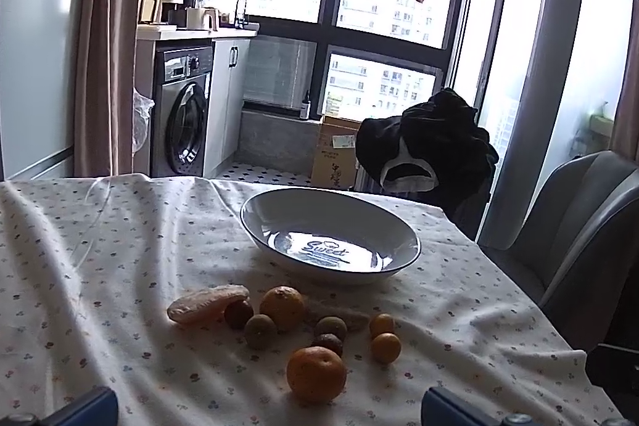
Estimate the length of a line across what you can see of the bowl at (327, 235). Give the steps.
Real size ≈ 20.0 cm
Opposite edges: (241, 219), (419, 253)
Apparent size = √((419 − 241)² + (253 − 219)²) = 181 px
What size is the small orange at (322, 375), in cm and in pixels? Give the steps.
Real size ≈ 4.2 cm
Opposite edges: (286, 375), (346, 375)
Apparent size = 346 − 286 = 60 px
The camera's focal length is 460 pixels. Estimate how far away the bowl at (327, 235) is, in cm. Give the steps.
Depth = focal length × real size / apparent size = 460 × 20.0 / 181 = 50.8 cm
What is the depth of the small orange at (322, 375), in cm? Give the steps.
Depth = focal length × real size / apparent size = 460 × 4.2 / 60 = 32.2 cm
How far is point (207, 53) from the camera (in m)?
2.003
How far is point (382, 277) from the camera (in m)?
0.437
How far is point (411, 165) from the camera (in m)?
1.321
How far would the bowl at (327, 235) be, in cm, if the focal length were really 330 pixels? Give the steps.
Depth = focal length × real size / apparent size = 330 × 20.0 / 181 = 36.5 cm
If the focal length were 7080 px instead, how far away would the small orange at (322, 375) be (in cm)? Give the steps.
Depth = focal length × real size / apparent size = 7080 × 4.2 / 60 = 495.6 cm
